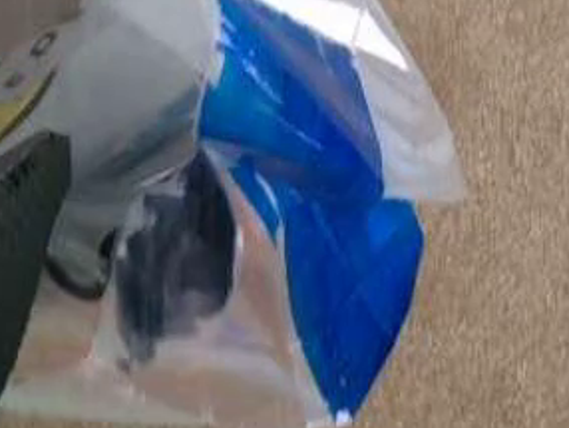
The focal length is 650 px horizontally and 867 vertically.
d_depth(the surface at (440, 32), the surface at (464, 375)): 0.09 m
true distance the surface at (488, 62) to the surface at (12, 198): 0.50 m
depth at the surface at (556, 389): 0.46 m
est. distance the surface at (10, 329) to the surface at (552, 369): 0.43 m
range to the surface at (552, 369): 0.46 m
